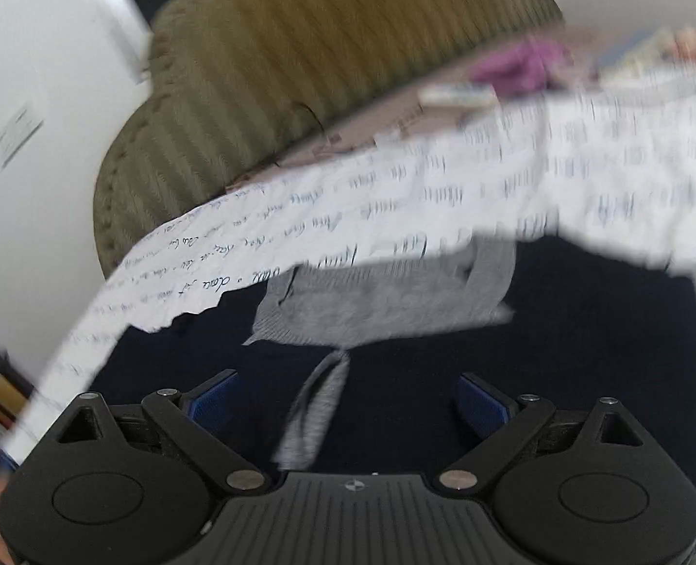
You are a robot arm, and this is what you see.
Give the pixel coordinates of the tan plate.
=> I don't see the tan plate anywhere in the frame.
Identify whichever of the spot at pixel <405, 298> and the spot at pixel <252, 188> lies farther from the camera.
=> The spot at pixel <252, 188>
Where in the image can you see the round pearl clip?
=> I'd need a view that shows the round pearl clip, and this one doesn't.
Estimate the camera's range to the spot at pixel <589, 157>.
=> Roughly 26 cm
Do you see a navy garment anywhere?
=> Yes
